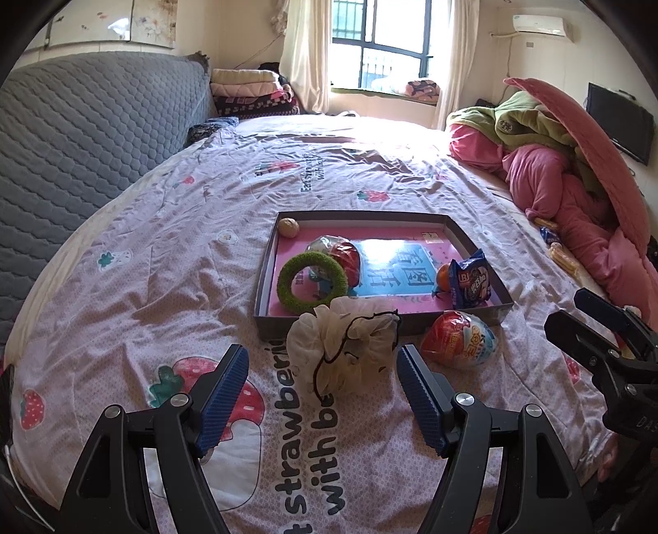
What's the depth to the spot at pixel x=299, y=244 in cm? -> 38.5 cm
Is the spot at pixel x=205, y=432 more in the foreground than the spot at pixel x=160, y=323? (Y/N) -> Y
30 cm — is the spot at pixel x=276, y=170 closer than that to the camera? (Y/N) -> N
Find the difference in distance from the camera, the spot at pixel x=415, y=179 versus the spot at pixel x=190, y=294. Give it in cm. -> 31.6 cm
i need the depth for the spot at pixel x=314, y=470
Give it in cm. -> 16.1 cm
